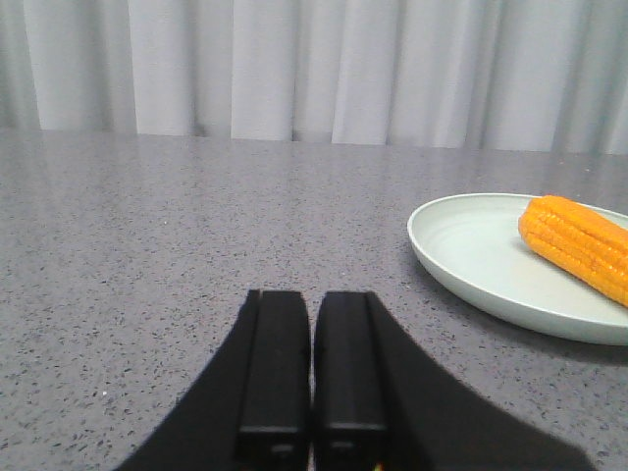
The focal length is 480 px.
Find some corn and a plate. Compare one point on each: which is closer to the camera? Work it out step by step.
Corn: pixel (561, 230), depth ≈ 34.5 cm
Plate: pixel (467, 242), depth ≈ 38.2 cm
Comparison: 34.5 < 38.2
Answer: corn
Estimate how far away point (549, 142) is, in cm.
70.9
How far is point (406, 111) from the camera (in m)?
0.699
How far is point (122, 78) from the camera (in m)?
0.686
